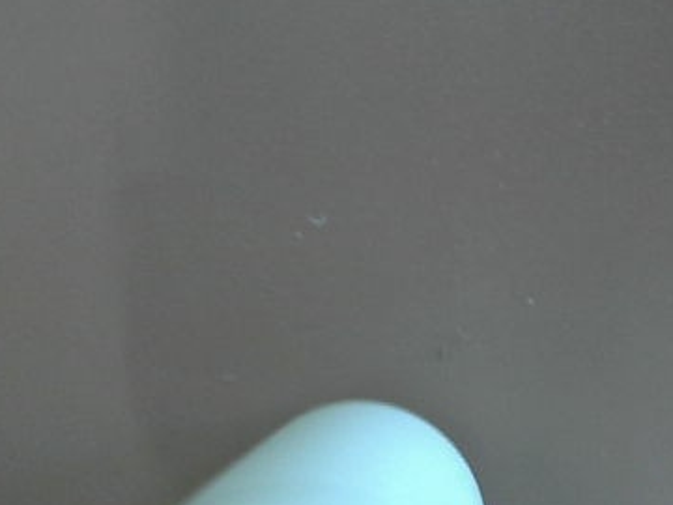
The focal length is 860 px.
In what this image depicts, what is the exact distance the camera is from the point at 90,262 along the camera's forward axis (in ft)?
0.735

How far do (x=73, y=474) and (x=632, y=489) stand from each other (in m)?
0.137

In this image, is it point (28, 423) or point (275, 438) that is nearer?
point (275, 438)

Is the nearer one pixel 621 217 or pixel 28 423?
pixel 621 217

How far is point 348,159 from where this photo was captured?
211mm

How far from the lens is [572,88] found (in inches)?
7.87

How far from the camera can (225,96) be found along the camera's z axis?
0.215 metres

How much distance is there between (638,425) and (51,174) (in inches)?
6.16

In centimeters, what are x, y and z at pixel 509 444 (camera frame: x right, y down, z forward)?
(4.2, 4.6, 20.9)

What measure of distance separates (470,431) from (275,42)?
106 millimetres

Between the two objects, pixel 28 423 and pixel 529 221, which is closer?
pixel 529 221

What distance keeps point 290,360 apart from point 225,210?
0.132ft

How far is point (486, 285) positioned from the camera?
207mm

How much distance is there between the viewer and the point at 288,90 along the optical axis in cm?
21.2

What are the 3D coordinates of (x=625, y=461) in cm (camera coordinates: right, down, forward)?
(6.9, 5.0, 20.4)

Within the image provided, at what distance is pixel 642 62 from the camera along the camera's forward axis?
197mm

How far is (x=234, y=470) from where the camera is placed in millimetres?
197

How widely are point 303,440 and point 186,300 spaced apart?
49 millimetres

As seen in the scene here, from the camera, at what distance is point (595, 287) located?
202 millimetres

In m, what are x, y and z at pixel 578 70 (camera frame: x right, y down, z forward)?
(0.058, -0.043, 0.199)
